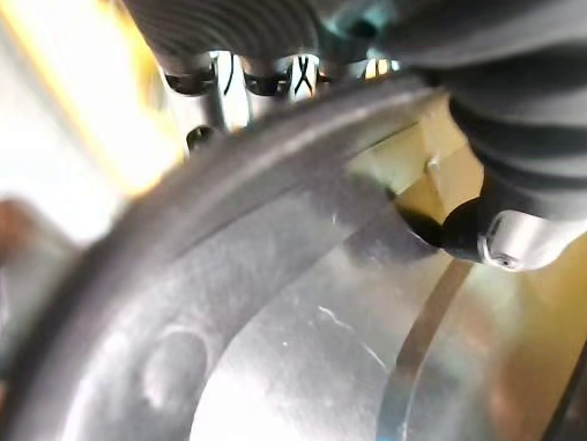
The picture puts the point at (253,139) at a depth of 65 millimeters.
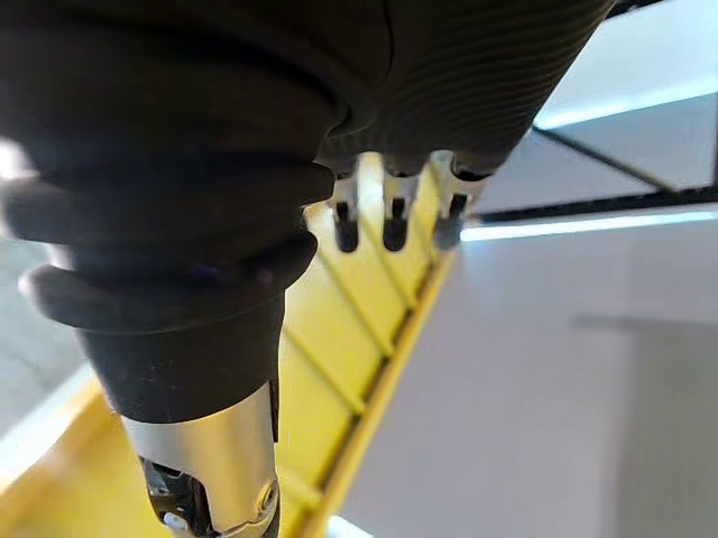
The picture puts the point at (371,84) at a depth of 62 millimeters.
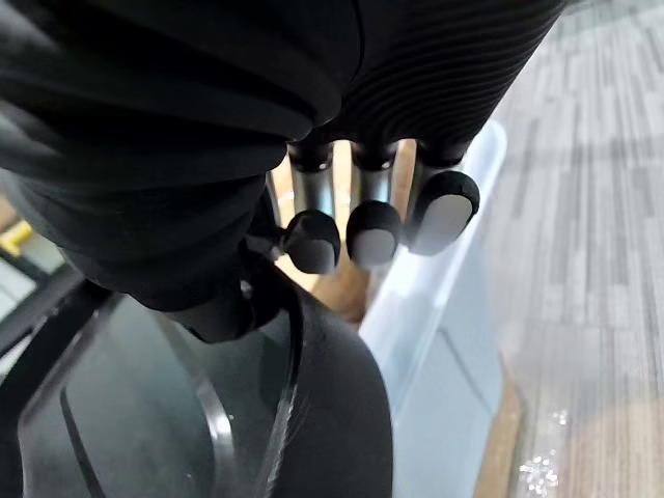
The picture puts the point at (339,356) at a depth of 90 millimeters.
